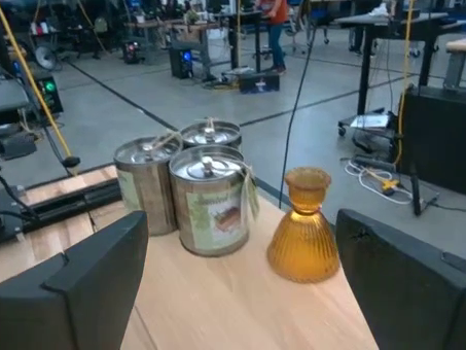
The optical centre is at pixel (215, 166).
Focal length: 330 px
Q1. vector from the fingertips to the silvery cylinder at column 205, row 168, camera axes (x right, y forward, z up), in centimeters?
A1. -1.7, 20.9, 1.7

